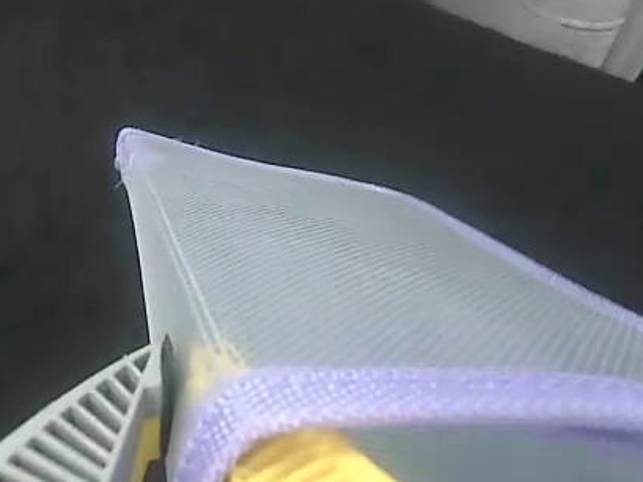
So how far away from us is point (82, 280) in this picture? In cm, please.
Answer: around 32.0cm
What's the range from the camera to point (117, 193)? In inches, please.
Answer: around 13.6in
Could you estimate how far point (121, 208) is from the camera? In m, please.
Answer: around 0.342m
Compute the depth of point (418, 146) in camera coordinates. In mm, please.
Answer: around 405mm
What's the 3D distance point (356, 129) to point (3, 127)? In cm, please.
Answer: around 18.7cm
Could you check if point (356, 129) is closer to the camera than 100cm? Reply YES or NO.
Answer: YES
